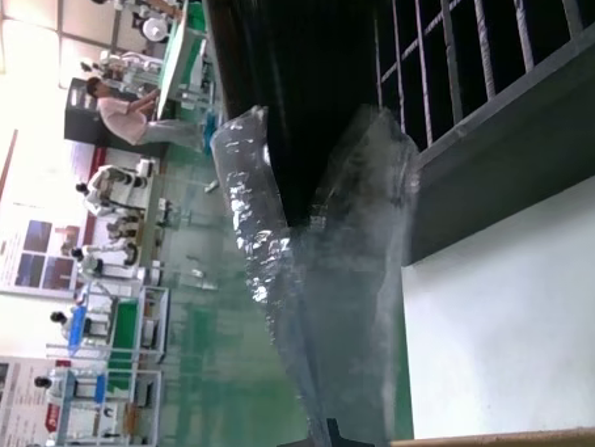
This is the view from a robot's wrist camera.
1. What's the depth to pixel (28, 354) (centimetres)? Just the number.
676.0
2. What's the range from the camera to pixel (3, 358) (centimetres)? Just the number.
661.2
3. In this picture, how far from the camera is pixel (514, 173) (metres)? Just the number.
0.449
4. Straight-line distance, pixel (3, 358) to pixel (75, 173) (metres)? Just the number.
2.786
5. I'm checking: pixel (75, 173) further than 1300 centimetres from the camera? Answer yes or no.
No
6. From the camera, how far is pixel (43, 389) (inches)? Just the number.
261.7
